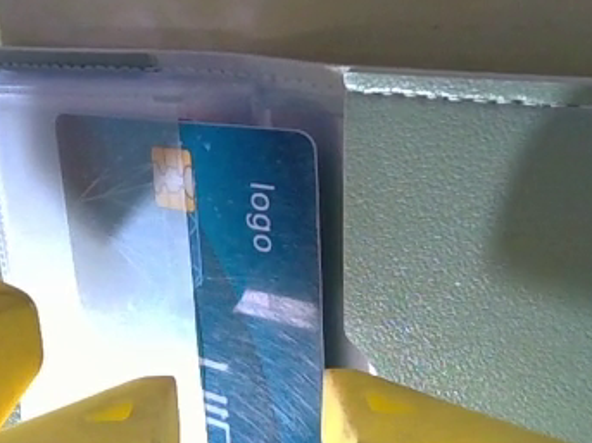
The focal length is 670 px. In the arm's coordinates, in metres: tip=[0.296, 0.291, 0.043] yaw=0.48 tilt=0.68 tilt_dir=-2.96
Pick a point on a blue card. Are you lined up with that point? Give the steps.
Blue card: at (259, 228)
Going straight down, the gripper lands at: (324, 343)
Error right in the picture ≈ -0.012 m
Error up in the picture ≈ 0.018 m
Picture right, in the arm's axes = (cos(yaw), sin(yaw)) = (cos(0.48), sin(0.48)) = (0.887, 0.462)
Picture up, in the arm's axes = (-sin(yaw), cos(yaw)) = (-0.462, 0.887)
Move = error right × picture right + error up × picture up = -0.012 × (0.887, 0.462) + 0.018 × (-0.462, 0.887) = (-0.019, 0.010) m
Target = tip + move = (0.296, 0.291) + (-0.019, 0.010) = (0.277, 0.301) m
Distance to move = √((-0.019)² + 0.010²) = 0.021 m
Lined up (within 0.02 m)? 0.021 ≥ 0.02, so no
